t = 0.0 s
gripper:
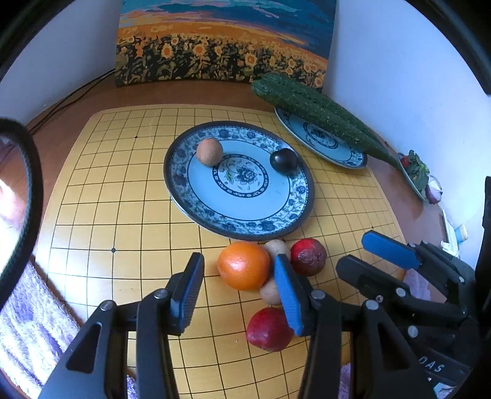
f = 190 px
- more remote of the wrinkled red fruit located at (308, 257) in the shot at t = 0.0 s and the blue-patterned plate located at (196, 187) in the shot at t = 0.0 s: blue-patterned plate
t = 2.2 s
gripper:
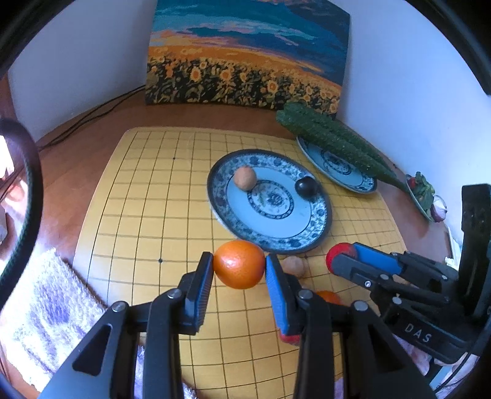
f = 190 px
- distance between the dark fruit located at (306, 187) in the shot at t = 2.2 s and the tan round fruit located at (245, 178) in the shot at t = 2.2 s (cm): 7
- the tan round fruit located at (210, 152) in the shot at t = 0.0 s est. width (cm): 3
